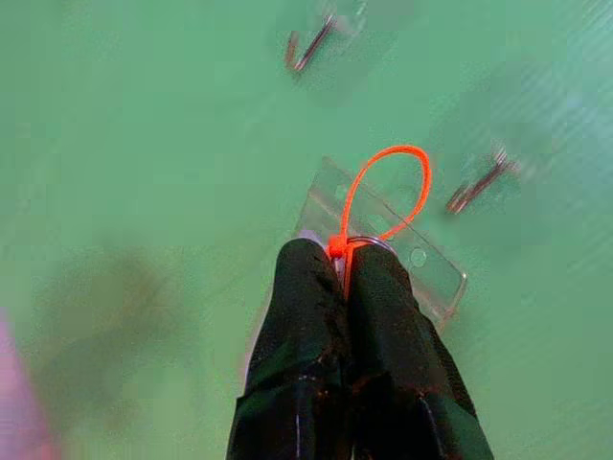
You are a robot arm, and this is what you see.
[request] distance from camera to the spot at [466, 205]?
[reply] 12.5 centimetres
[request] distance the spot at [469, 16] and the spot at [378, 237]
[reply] 7.7 centimetres
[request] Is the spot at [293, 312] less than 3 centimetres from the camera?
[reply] No
